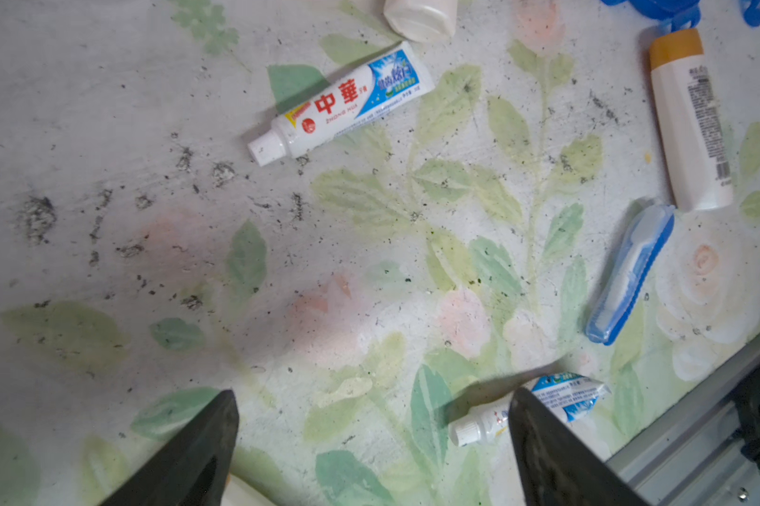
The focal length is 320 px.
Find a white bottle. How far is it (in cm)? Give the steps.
Location: (681, 84)
Edge pixels: (669, 34), (707, 209)
Size in the image = sqrt((707 - 669)^2 + (209 - 34)^2) = 179 px
Actual size: about 11.7 cm
Depth = focal length * actual size / size in the image = 320 * 11.7 / 179 = 20.9 cm
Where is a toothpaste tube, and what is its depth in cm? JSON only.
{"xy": [392, 80], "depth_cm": 16.4}
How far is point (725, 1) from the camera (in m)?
0.270
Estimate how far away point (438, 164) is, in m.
0.180
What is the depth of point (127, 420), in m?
0.132
